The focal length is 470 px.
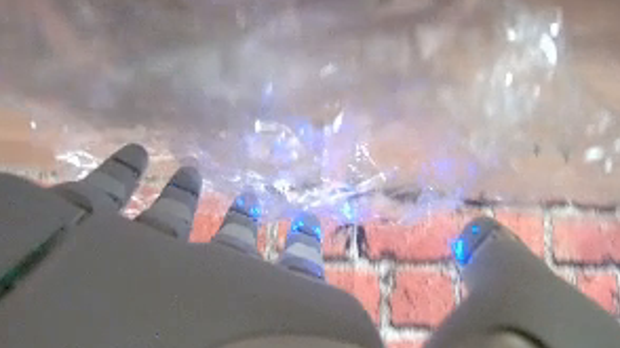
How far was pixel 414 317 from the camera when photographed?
0.561 m

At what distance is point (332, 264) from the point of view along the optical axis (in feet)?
1.725

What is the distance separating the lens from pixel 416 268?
0.569 m

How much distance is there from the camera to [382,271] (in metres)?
0.550

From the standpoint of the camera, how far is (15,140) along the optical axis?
0.893ft

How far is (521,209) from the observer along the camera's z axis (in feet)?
2.100

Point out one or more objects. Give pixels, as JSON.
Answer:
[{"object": "wrap", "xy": [325, 53]}]
